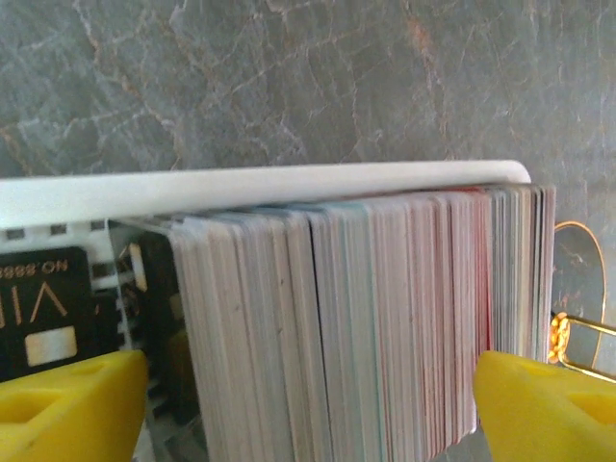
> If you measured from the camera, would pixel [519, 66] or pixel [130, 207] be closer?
pixel [130, 207]
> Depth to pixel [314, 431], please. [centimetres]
9.1 centimeters
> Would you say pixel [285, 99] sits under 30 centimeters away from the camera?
yes
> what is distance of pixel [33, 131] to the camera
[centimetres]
10.0 centimeters
